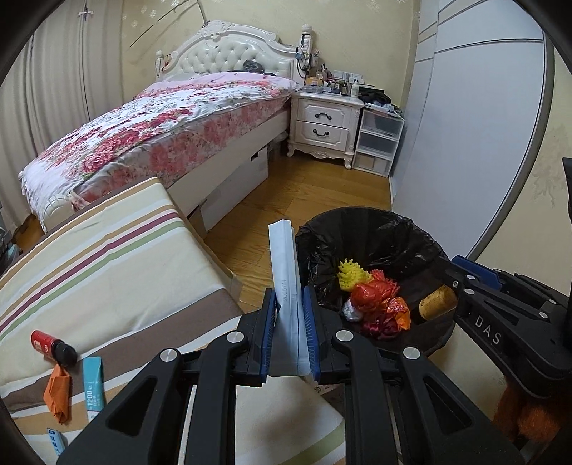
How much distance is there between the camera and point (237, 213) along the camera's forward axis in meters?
1.224

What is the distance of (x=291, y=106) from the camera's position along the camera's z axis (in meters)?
1.457

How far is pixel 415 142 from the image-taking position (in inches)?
38.39

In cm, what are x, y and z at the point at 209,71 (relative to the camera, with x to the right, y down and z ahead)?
(-81.3, -173.1, 163.9)

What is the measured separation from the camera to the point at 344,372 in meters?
0.061

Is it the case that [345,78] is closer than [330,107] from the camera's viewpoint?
No

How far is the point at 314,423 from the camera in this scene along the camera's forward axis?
0.103m

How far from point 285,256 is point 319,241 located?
202 millimetres

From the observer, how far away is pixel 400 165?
4.484ft

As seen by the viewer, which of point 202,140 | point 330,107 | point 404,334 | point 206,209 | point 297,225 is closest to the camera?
point 404,334

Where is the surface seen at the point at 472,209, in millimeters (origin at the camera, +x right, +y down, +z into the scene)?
(442, -74, 388)

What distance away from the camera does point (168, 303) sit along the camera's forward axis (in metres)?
0.157

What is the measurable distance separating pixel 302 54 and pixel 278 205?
54.59 inches

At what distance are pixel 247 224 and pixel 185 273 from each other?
0.996 meters

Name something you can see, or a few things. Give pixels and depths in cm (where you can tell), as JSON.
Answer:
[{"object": "teal tube", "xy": [93, 386]}, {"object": "pale sachet", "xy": [286, 286], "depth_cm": 12.0}, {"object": "white nightstand", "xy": [325, 121], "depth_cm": 145.3}, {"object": "counter", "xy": [107, 258], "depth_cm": 18.2}, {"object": "red can", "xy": [51, 346]}, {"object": "blue-and-white pack", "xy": [55, 442]}]

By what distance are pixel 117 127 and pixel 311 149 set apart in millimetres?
1398

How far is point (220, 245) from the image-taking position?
1046 millimetres
